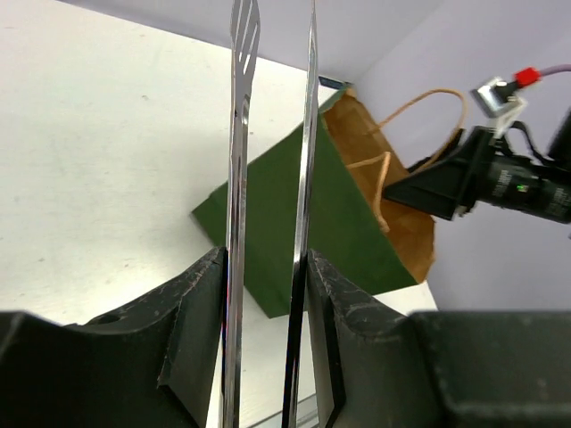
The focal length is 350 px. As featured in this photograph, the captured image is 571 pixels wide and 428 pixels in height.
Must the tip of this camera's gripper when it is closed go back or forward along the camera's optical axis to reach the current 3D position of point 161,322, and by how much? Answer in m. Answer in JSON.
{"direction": "back", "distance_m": 0.077}

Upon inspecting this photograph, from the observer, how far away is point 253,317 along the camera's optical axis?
0.539m

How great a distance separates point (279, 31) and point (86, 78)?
42.5 cm

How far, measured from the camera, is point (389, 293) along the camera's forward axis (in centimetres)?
74.5

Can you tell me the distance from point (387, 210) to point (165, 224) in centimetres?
31.6

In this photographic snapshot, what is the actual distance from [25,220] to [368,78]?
89.9 centimetres

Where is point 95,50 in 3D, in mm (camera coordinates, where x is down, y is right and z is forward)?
(-272, -297, 563)

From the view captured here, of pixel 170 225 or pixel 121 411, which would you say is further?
pixel 170 225

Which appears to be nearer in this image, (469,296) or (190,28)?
(190,28)

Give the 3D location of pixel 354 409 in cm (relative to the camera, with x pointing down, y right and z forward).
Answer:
(3.5, 1.4, 6.3)

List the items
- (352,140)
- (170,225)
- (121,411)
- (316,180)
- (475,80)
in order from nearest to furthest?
(121,411), (316,180), (352,140), (170,225), (475,80)

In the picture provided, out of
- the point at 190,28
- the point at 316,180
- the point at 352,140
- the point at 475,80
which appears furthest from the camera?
the point at 475,80

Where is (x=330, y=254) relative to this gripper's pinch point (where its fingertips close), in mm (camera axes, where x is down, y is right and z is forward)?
(27, 66, 260)

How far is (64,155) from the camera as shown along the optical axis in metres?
0.471

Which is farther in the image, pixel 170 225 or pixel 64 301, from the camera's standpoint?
pixel 170 225

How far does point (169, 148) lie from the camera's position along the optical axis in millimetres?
573

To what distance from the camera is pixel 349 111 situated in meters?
0.445

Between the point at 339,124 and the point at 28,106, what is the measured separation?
42.0 centimetres

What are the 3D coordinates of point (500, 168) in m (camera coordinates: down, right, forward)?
(-0.053, 0.242, 0.378)

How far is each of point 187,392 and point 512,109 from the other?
432 millimetres

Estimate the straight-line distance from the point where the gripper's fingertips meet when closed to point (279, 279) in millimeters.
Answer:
349

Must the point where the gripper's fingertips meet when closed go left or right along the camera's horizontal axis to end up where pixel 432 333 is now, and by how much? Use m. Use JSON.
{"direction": "right", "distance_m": 0.020}

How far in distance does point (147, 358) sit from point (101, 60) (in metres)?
0.632

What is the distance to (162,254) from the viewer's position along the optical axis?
496mm

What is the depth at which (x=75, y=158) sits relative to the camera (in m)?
0.478

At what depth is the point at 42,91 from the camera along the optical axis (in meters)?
0.487

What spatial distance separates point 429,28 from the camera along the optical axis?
33.44 inches
